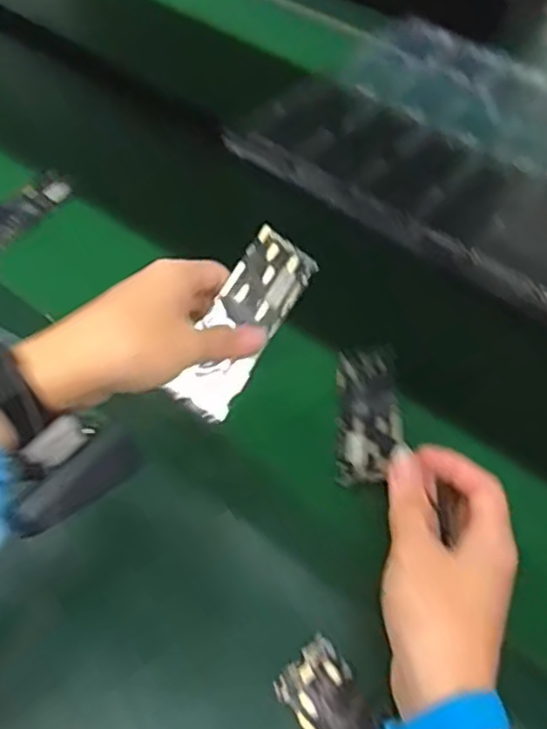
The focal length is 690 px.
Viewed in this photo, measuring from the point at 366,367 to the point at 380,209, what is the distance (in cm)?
19.5

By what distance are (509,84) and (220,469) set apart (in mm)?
661

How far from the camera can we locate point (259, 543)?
45.8 centimetres

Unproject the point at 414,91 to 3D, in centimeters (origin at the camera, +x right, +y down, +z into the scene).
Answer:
(16.9, -33.1, 83.7)

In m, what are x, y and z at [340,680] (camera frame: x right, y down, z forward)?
(0.038, 0.185, 0.412)

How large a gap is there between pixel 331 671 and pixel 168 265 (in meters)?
0.26

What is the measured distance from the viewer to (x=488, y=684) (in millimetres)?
338

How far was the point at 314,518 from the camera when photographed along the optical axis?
46.9 cm

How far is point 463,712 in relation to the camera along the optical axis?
321 mm

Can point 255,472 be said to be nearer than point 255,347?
No

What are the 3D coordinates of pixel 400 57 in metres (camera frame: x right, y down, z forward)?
(0.162, -0.395, 0.885)

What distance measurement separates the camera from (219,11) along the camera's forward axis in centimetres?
115.9

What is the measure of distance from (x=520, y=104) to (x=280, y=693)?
72.6cm

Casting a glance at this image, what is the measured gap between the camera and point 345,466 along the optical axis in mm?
496

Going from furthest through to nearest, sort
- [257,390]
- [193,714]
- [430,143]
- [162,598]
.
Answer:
1. [430,143]
2. [257,390]
3. [162,598]
4. [193,714]

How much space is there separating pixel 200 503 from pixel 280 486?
5.7 centimetres

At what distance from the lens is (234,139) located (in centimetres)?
72.5

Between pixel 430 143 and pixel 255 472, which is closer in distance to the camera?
pixel 255 472

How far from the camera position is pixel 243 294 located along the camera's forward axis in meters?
0.44

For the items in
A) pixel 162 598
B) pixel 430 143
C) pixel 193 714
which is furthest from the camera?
pixel 430 143

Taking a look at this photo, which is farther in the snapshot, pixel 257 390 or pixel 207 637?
pixel 257 390

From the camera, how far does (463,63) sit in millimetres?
898

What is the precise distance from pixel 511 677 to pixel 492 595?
11.8 cm
